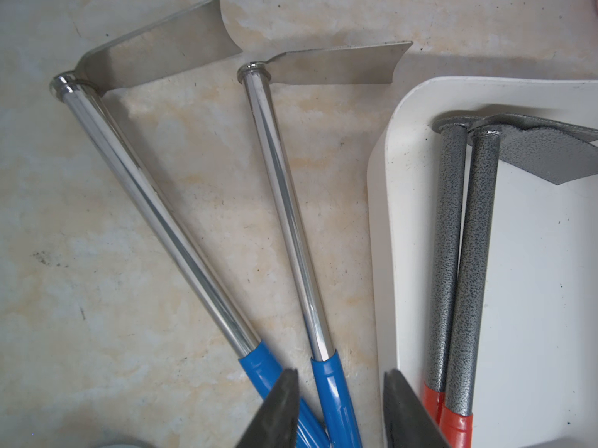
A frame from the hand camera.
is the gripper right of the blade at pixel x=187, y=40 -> yes
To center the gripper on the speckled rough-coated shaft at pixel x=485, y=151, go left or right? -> right
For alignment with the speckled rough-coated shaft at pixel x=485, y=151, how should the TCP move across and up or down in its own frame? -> right: 5.3 inches; up: 1.5 inches
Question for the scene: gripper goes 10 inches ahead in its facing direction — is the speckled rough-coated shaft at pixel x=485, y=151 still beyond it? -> no
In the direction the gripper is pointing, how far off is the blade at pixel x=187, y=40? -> 6.8 inches
